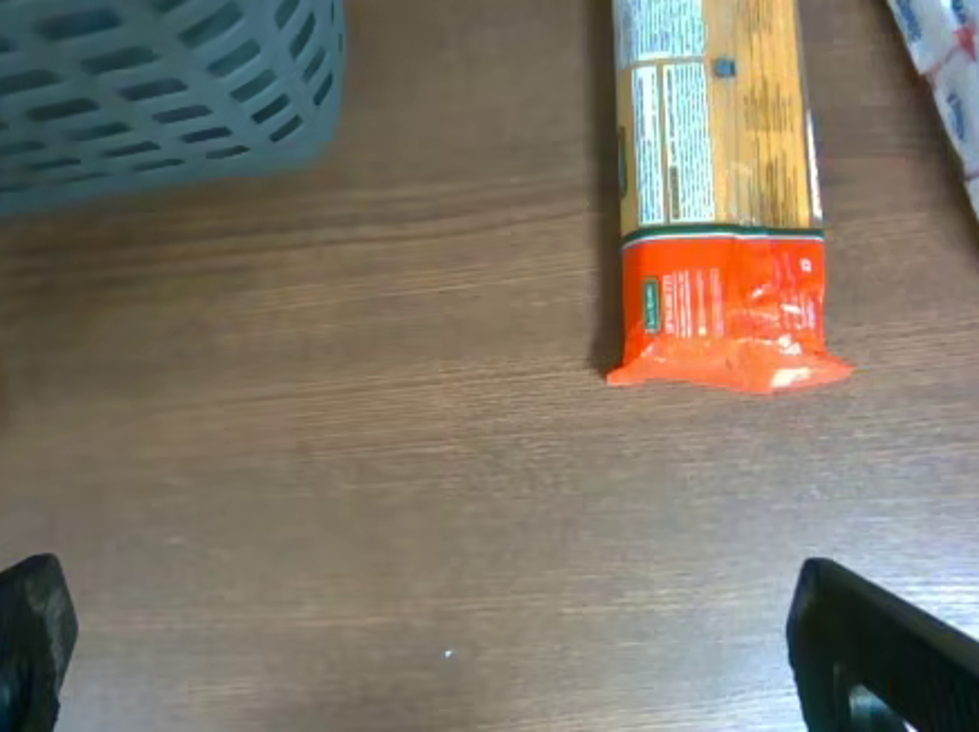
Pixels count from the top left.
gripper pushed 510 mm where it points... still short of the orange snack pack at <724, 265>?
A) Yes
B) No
B
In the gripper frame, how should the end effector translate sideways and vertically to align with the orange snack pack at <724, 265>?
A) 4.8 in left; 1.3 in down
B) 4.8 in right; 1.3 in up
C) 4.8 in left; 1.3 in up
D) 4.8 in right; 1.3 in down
D
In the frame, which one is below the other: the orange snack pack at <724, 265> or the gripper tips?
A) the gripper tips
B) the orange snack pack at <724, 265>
A
